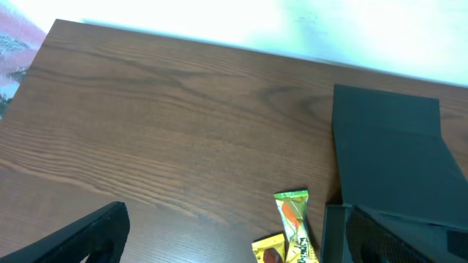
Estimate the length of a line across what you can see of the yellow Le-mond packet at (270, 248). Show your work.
True size: about 5.2 cm
Opposite edges: (252, 248), (284, 248)
Apparent size = 284 - 252 = 32 px
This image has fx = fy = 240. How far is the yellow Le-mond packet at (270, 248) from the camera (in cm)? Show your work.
Depth = focal length * true size / apparent size = 240 * 5.2 / 32 = 39.0 cm
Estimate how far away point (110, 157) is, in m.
0.458
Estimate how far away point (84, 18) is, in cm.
55.7
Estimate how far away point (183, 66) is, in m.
0.510
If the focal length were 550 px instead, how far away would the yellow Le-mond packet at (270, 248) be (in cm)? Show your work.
Depth = focal length * true size / apparent size = 550 * 5.2 / 32 = 89.4 cm
